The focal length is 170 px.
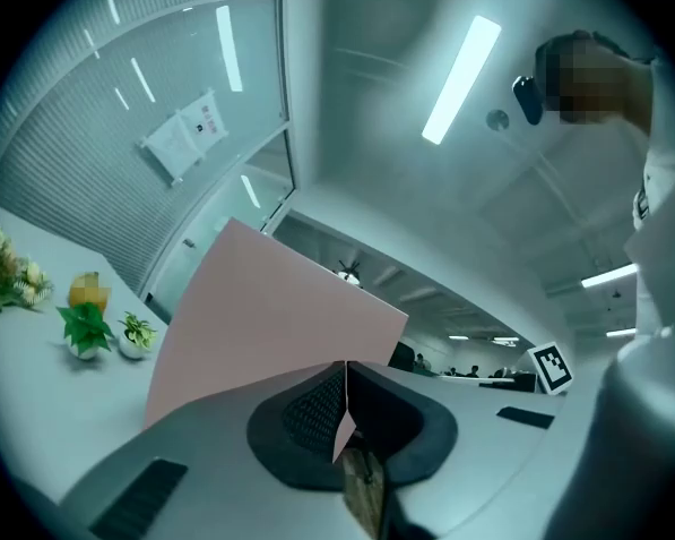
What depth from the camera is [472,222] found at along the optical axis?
7.621ft

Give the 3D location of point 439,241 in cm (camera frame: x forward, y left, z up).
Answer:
(238.6, -156.9, 45.2)

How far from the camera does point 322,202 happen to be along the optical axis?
2384mm

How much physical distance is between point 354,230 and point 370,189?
0.824 meters

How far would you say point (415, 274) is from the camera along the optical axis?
2.312 metres

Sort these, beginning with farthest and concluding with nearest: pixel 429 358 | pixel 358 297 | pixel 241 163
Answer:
pixel 429 358
pixel 241 163
pixel 358 297

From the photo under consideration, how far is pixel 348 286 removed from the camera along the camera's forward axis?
0.184 metres

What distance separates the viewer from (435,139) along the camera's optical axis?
126.0 centimetres

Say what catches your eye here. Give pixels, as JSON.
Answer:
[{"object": "pink block", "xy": [268, 325]}]

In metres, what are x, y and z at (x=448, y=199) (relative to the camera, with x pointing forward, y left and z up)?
(2.263, -1.701, 1.107)

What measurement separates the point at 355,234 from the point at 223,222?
5.689ft

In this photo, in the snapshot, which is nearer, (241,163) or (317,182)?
(241,163)

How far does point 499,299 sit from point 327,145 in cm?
376.8

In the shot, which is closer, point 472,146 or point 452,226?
point 472,146

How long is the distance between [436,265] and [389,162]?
5.542 ft

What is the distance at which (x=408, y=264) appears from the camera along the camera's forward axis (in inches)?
87.19

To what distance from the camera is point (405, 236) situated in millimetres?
2345

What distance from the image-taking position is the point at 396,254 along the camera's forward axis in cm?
224.0
